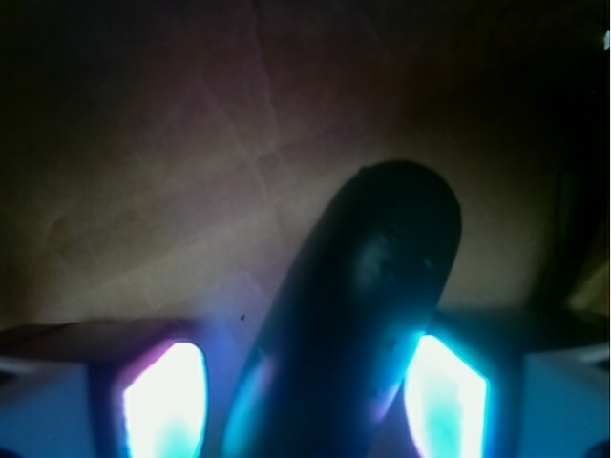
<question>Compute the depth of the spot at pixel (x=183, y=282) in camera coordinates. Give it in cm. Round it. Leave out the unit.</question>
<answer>6</answer>
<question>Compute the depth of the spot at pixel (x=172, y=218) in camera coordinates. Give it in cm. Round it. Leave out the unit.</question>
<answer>6</answer>
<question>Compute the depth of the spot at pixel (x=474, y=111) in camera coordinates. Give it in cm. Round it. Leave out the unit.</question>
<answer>6</answer>
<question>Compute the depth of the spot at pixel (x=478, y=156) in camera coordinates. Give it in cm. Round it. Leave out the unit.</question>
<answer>7</answer>
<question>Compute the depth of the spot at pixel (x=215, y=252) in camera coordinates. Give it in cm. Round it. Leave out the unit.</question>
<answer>6</answer>
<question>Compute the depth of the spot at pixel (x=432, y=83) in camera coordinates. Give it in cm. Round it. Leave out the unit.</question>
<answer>6</answer>
